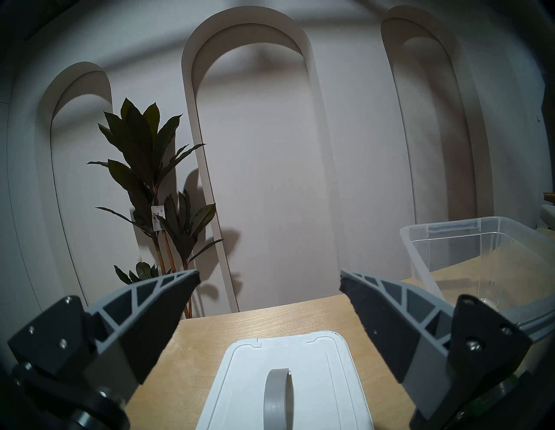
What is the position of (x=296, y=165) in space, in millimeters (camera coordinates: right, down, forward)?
(153, -337, 1452)

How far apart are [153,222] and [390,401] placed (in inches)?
43.46

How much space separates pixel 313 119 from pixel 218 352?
4.735 ft

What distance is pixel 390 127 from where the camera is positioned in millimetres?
1271

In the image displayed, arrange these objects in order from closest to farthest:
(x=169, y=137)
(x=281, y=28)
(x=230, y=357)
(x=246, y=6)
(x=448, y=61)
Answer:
(x=230, y=357), (x=169, y=137), (x=246, y=6), (x=281, y=28), (x=448, y=61)

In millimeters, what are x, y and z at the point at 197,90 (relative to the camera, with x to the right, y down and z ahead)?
(-537, -857, 1378)

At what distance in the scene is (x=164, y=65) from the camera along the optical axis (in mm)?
1159

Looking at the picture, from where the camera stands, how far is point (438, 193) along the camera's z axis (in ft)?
5.032

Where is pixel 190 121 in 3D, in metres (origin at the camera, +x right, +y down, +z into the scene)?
(-0.504, -0.556, 1.209)

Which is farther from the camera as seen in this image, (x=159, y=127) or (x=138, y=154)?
(x=159, y=127)

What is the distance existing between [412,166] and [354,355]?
162.4 centimetres

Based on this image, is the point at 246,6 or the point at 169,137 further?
the point at 246,6

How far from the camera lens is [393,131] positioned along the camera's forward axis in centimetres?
127.4

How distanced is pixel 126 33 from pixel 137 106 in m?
0.593

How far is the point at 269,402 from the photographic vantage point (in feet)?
0.680

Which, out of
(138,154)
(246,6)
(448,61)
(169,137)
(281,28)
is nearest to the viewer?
(138,154)

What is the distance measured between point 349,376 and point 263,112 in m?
1.483

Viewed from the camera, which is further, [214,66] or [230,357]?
[214,66]

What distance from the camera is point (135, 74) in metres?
1.152

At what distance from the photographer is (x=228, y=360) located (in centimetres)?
33.1

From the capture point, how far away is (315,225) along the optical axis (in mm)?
1497

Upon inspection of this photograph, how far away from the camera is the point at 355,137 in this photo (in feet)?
4.169

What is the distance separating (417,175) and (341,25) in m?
1.198
